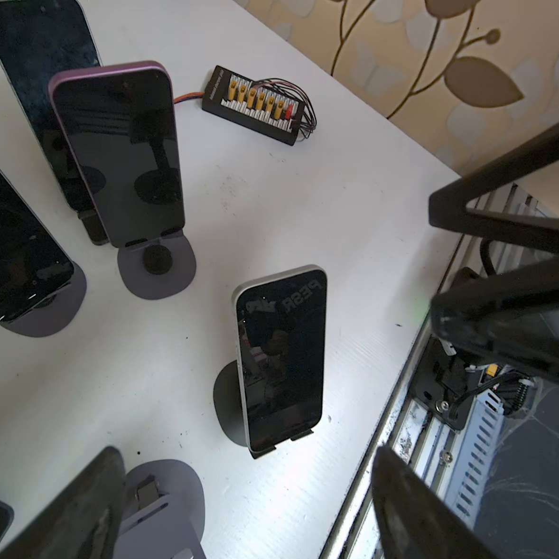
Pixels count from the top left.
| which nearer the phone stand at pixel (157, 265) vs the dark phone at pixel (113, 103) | The dark phone. |
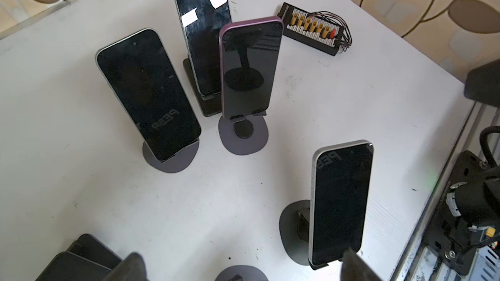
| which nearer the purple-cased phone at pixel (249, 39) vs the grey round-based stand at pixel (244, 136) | The purple-cased phone. |
